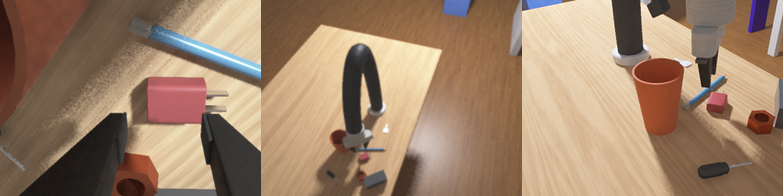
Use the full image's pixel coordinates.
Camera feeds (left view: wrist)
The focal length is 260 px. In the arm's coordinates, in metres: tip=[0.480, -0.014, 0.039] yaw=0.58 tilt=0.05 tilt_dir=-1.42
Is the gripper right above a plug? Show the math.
Plug: pixel (179, 100)
Spot straight below the gripper: (165, 73)
Error right in the image ≈ 0.010 m
Error up in the image ≈ -0.011 m
Image right, in the arm's axes = (cos(yaw), sin(yaw)) = (cos(0.58), sin(0.58)) = (0.836, 0.548)
Image up, in the arm's axes = (-sin(yaw), cos(yaw)) = (-0.548, 0.836)
Move = error right × image right + error up × image up = 0.010 × (0.836, 0.548) + (-0.011) × (-0.548, 0.836) = (0.014, -0.004) m
New position = tip + move = (0.480, -0.014) + (0.014, -0.004) = (0.494, -0.018) m
Distance to move = √(0.014² + (-0.004)²) = 0.015 m
Lined up (within 0.02 m)? 0.015 < 0.02, so yes
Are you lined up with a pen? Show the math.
Pen: pixel (225, 59)
Spot straight below the gripper: (165, 73)
Error right in the image ≈ 0.039 m
Error up in the image ≈ 0.015 m
Image right, in the arm's axes = (cos(yaw), sin(yaw)) = (cos(0.58), sin(0.58)) = (0.836, 0.548)
Image up, in the arm's axes = (-sin(yaw), cos(yaw)) = (-0.548, 0.836)
Move = error right × image right + error up × image up = 0.039 × (0.836, 0.548) + 0.015 × (-0.548, 0.836) = (0.024, 0.034) m
New position = tip + move = (0.480, -0.014) + (0.024, 0.034) = (0.504, 0.020) m
Distance to move = √(0.024² + 0.034²) = 0.042 m
Lined up (within 0.02 m)? 0.042 ≥ 0.02, so no
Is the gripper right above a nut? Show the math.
Nut: pixel (133, 187)
Spot straight below the gripper: (165, 73)
Error right in the image ≈ -0.028 m
Error up in the image ≈ -0.108 m
Image right, in the arm's axes = (cos(yaw), sin(yaw)) = (cos(0.58), sin(0.58)) = (0.836, 0.548)
Image up, in the arm's axes = (-sin(yaw), cos(yaw)) = (-0.548, 0.836)
Move = error right × image right + error up × image up = -0.028 × (0.836, 0.548) + (-0.108) × (-0.548, 0.836) = (0.036, -0.106) m
New position = tip + move = (0.480, -0.014) + (0.036, -0.106) = (0.516, -0.120) m
Distance to move = √(0.036² + (-0.106)²) = 0.112 m
Lined up (within 0.02 m)? 0.112 ≥ 0.02, so no
